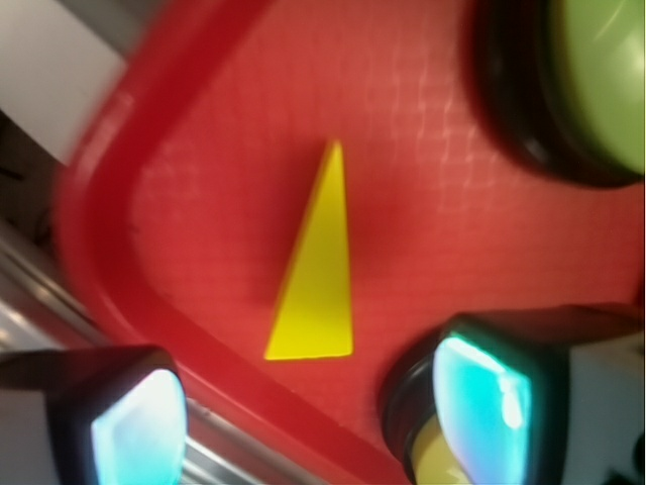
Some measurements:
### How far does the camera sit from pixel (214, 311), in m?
That's 0.125m.

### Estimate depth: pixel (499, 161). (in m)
About 0.106m.

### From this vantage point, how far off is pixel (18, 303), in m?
0.111m, roughly.

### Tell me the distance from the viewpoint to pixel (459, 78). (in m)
It's roughly 0.098m from the lens.

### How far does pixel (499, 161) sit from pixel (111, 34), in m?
About 0.129m.

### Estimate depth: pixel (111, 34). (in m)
Roughly 0.097m from the viewpoint.

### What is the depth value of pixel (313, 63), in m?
0.098m from the camera.

